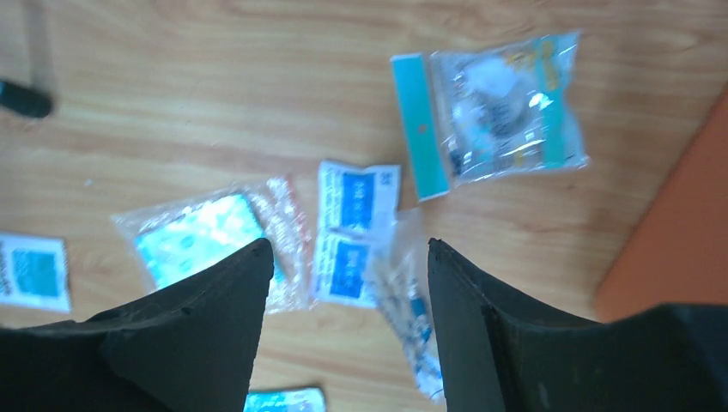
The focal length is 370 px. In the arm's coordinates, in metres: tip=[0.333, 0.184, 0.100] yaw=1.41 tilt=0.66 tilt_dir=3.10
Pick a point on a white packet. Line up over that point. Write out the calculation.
White packet: pixel (33, 269)
Going straight down, the gripper lands at: (364, 204)
Error right in the picture ≈ -0.246 m
Error up in the picture ≈ -0.054 m
Picture right, in the arm's axes = (cos(yaw), sin(yaw)) = (cos(1.41), sin(1.41)) = (0.160, 0.987)
Picture up, in the arm's axes = (-sin(yaw), cos(yaw)) = (-0.987, 0.160)
Move = error right × picture right + error up × picture up = -0.246 × (0.160, 0.987) + (-0.054) × (-0.987, 0.160) = (0.014, -0.251) m
Target = tip + move = (0.333, 0.184) + (0.014, -0.251) = (0.347, -0.067) m
Distance to move = √(0.014² + (-0.251)²) = 0.251 m
Already lined up (within 0.02 m)? 0.251 ≥ 0.02, so no
